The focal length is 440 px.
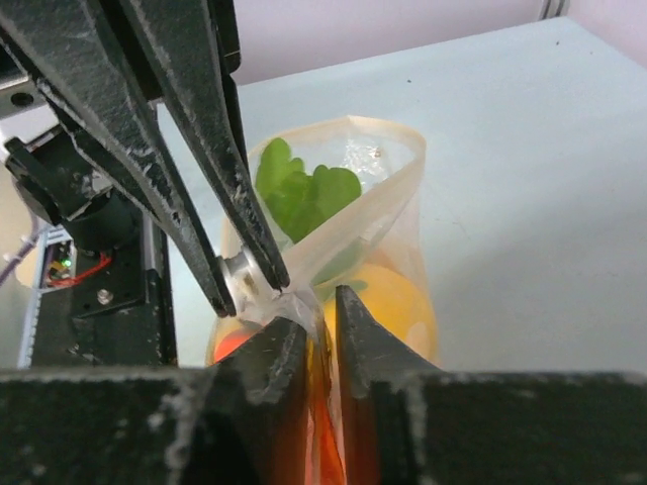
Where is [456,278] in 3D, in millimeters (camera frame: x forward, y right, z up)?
(427, 131, -35)

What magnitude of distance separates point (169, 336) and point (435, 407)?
41.4 centimetres

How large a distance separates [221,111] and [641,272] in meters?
0.463

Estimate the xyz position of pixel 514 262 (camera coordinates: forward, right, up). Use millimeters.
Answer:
(434, 191, -20)

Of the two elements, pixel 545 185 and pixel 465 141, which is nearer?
pixel 545 185

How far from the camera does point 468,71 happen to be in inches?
26.08

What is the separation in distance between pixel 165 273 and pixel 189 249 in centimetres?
38.2

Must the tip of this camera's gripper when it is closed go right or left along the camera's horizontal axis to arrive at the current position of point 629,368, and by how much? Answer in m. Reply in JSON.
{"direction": "right", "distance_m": 0.256}

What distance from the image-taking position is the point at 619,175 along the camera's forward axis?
501 millimetres

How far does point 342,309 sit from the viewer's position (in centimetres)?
12.1

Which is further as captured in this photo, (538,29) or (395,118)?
(538,29)

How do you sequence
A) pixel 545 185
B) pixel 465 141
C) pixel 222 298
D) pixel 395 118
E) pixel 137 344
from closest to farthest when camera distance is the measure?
pixel 222 298, pixel 137 344, pixel 545 185, pixel 465 141, pixel 395 118

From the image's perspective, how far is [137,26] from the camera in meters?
0.090

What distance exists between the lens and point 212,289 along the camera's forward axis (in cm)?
10.7

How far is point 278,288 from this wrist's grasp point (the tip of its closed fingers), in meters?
0.036

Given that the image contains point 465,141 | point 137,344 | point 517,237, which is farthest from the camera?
point 465,141

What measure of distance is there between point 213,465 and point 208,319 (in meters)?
0.398

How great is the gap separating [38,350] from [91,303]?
2.35 inches

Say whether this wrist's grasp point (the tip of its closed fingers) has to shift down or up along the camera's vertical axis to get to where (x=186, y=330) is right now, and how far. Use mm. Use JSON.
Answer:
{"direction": "down", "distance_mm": 66}

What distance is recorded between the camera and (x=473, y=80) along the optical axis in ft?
2.126

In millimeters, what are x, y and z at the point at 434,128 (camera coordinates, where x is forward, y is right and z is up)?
(578, 147, 151)

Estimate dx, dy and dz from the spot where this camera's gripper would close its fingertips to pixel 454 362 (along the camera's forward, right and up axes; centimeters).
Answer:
(22.4, 11.3, -8.5)

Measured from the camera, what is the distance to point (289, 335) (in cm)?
9.8

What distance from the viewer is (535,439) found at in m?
0.031

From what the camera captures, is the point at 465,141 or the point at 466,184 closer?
the point at 466,184

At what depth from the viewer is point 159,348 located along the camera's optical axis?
1.309ft

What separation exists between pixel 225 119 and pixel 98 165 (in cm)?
5.8
